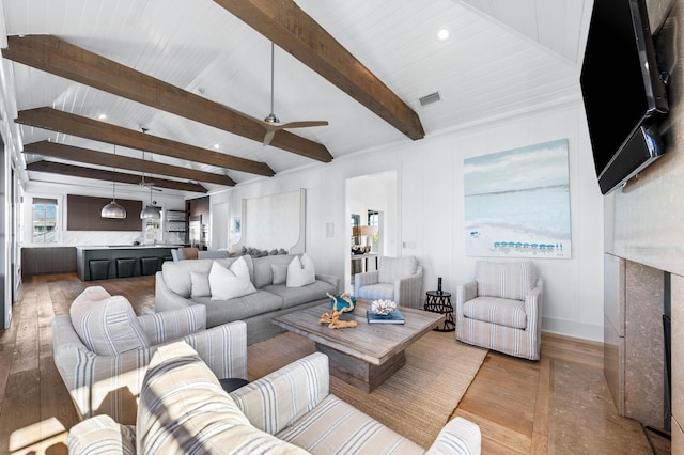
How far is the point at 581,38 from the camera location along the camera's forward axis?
2449 mm

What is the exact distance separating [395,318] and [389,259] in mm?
2012

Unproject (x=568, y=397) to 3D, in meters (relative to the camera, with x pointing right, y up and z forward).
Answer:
(1.68, -1.27, 2.10)

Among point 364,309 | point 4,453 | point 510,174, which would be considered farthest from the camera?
point 510,174

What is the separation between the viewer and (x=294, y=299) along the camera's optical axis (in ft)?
11.6

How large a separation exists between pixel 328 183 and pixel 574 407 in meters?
5.00

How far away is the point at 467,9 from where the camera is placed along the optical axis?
2.58m

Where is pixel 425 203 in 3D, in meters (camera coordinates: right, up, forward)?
(1.33, 0.38, 4.46)

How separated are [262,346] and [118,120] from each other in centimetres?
502

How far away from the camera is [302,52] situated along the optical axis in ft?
8.41

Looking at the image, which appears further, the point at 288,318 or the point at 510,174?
the point at 510,174

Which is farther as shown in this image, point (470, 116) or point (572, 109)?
point (470, 116)

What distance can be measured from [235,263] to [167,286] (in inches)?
29.1

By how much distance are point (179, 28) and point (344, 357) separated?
12.2 ft

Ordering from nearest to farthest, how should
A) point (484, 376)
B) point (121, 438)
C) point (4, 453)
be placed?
point (121, 438) < point (4, 453) < point (484, 376)

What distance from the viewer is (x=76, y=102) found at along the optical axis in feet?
13.4

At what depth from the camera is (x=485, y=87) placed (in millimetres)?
3449

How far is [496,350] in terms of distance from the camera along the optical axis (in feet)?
9.36

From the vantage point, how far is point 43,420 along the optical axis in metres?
1.85

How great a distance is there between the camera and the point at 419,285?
422cm

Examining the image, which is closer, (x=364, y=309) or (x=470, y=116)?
(x=364, y=309)

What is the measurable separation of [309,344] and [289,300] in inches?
24.9

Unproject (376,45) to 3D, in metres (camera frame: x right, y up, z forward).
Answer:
(0.39, 2.03, 3.14)
